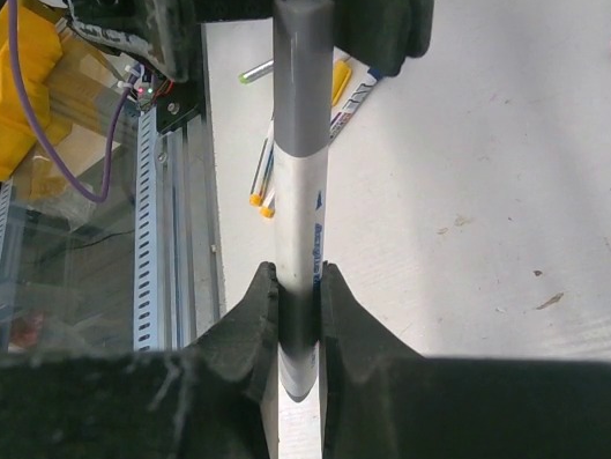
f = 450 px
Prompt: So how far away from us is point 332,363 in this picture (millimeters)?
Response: 83

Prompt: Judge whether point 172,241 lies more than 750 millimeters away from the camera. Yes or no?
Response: No

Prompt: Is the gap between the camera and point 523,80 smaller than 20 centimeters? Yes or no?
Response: No

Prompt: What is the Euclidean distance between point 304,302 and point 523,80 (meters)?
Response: 0.237

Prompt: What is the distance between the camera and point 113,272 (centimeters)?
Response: 50.2

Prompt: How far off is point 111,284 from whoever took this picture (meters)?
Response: 0.499

